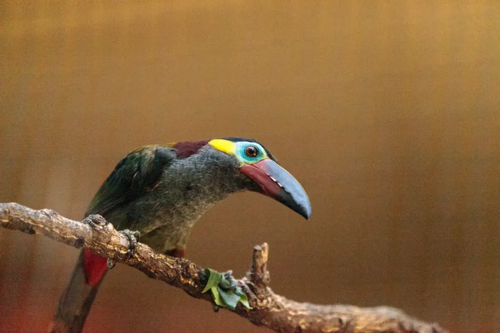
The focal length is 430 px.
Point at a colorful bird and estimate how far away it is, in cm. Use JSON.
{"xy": [171, 203], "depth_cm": 40.1}
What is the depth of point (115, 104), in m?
0.416
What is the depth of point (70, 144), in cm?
39.9
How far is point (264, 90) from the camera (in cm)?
44.9
